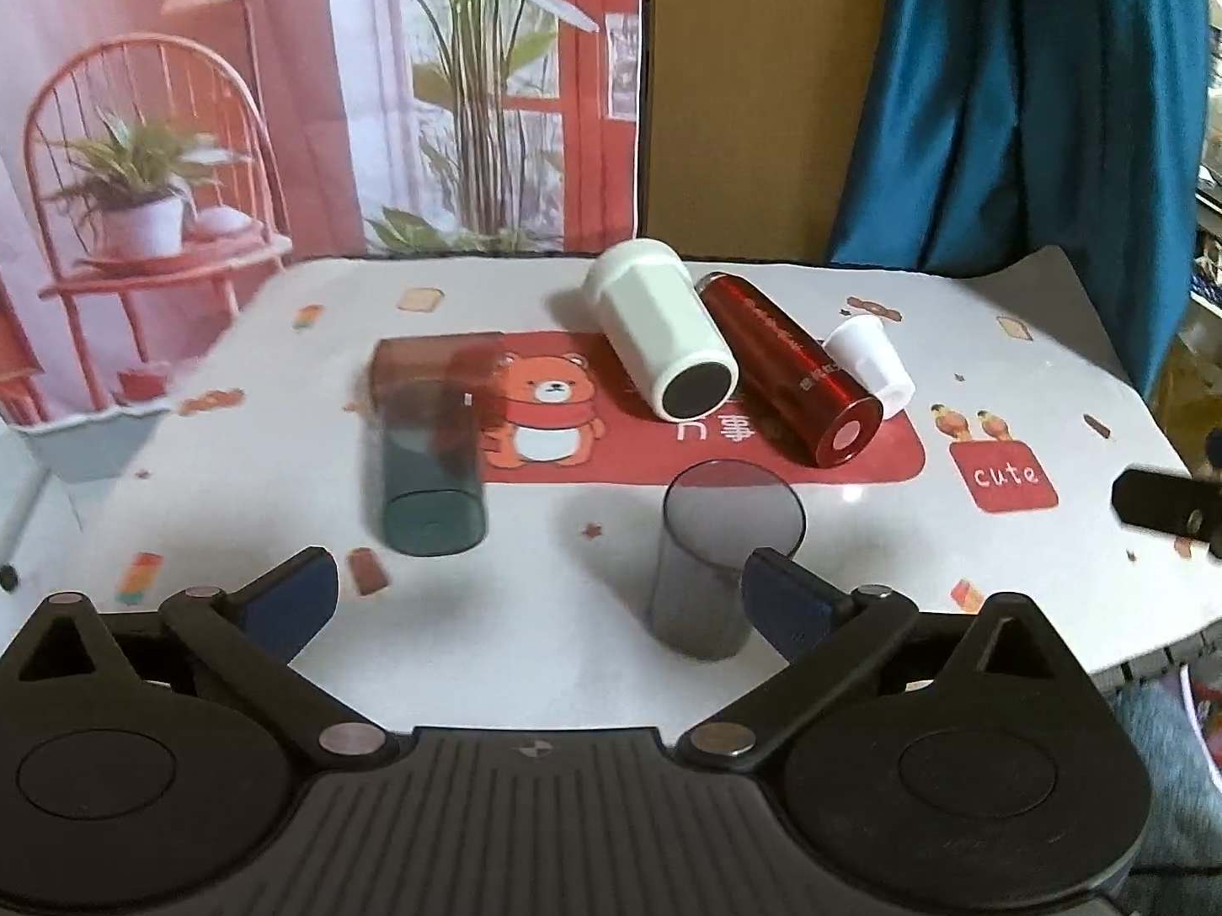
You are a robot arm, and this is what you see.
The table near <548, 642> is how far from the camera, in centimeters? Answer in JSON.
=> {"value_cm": 32.7}
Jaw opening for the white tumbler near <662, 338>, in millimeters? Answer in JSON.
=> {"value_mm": 75}
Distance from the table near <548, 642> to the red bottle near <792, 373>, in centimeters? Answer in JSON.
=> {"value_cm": 25.4}
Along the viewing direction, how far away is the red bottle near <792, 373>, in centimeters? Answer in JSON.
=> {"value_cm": 42.6}
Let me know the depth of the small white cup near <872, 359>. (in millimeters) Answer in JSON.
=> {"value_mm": 437}
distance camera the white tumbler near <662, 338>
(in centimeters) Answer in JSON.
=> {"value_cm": 43.5}
